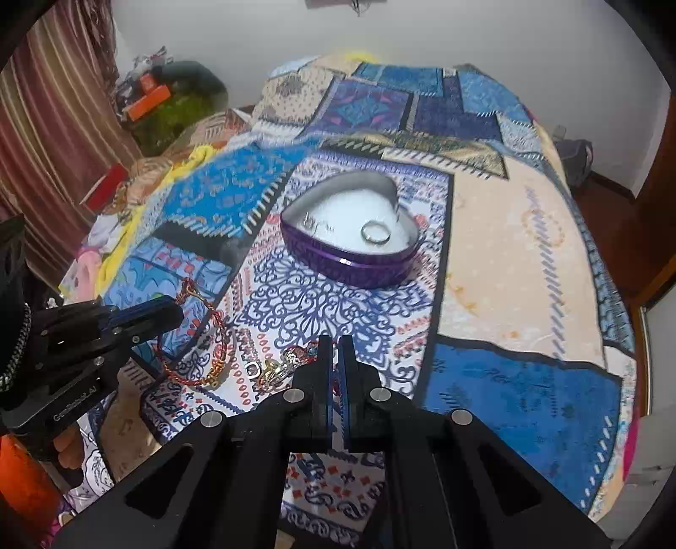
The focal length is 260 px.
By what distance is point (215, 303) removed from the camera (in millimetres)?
205

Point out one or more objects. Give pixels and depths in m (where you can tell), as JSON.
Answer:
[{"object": "silver ring", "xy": [375, 231]}, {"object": "striped curtain", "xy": [50, 126]}, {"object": "red-and-gold braided cord bracelet", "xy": [211, 321]}, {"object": "bedspread", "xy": [507, 253], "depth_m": 0.185}, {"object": "purple heart-shaped tin", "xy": [359, 266], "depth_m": 0.166}]

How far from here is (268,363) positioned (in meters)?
0.157

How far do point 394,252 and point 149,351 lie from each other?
0.216m

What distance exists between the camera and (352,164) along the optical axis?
271 millimetres

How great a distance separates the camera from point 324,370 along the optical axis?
0.093 meters

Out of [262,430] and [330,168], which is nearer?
[262,430]

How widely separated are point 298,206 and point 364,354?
4.70 inches

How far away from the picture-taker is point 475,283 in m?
0.174

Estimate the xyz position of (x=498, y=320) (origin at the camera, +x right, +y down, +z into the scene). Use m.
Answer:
(0.117, 0.028, 0.152)

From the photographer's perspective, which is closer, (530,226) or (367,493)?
(367,493)

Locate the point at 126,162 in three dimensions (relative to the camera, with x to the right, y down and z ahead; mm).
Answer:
(-1402, -812, 1266)

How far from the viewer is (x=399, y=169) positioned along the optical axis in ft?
0.845

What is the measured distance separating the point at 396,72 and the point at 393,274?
747 millimetres

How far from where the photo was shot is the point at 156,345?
0.604 ft

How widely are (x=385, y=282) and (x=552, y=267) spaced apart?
6.32 inches

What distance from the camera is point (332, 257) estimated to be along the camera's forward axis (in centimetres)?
16.8

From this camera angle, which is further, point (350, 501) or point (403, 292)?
point (403, 292)
